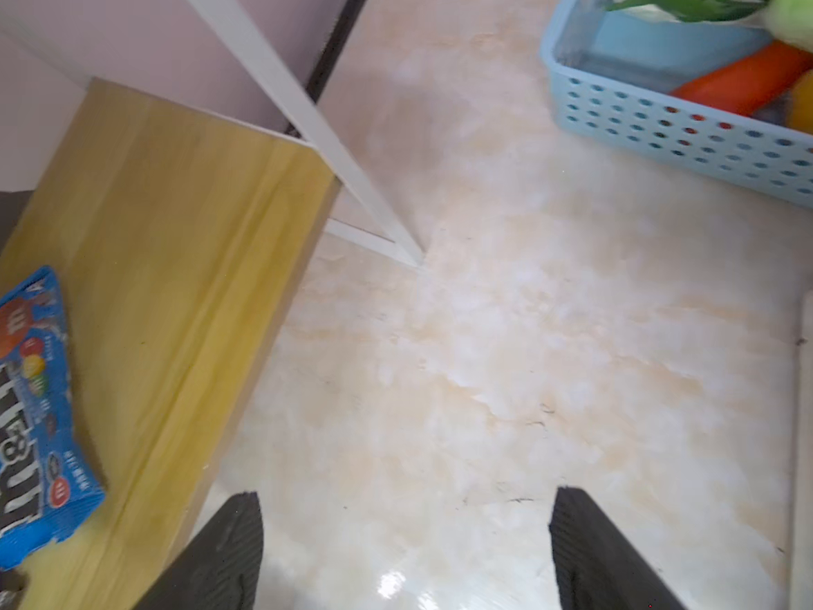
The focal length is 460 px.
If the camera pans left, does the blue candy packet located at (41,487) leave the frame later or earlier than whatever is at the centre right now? later
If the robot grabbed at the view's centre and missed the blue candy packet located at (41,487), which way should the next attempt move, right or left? left
